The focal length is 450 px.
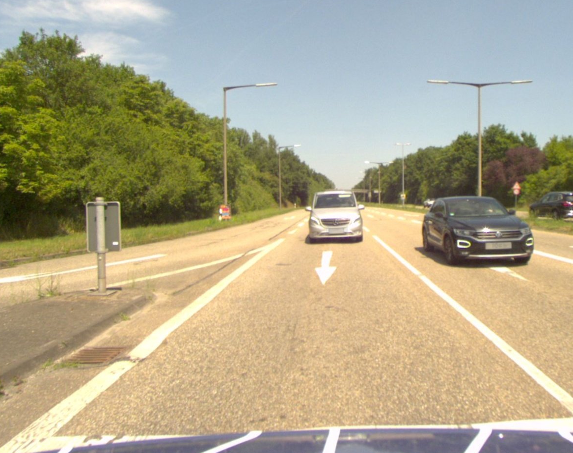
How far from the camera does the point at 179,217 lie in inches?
1373

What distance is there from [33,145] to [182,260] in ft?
32.2

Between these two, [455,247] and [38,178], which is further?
[38,178]

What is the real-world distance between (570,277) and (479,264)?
2.16 metres

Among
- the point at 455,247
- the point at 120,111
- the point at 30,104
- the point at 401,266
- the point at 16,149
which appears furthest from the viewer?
the point at 120,111

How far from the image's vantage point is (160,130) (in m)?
28.9

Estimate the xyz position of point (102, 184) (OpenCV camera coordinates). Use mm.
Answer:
(-9215, -2205, 24138)

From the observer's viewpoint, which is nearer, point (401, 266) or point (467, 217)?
point (401, 266)

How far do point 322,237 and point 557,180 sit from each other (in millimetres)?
43309

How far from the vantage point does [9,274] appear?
11681mm

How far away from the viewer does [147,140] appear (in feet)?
83.7

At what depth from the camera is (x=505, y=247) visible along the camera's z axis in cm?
902

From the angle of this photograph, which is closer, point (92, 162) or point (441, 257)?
point (441, 257)

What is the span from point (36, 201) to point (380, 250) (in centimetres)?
1431

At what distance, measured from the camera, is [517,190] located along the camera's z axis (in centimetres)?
4457

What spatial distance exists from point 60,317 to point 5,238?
15.9 metres

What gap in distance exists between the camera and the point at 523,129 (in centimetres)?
5844

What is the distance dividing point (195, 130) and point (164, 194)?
12959 mm

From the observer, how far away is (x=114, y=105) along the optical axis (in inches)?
1034

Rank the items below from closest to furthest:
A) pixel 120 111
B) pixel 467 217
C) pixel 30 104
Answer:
1. pixel 467 217
2. pixel 30 104
3. pixel 120 111

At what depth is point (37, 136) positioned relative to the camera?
61.7 feet

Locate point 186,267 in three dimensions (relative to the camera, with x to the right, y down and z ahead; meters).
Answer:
(-2.45, 1.01, 11.82)

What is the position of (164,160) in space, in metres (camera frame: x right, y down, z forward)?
(-6.93, -3.91, 26.95)
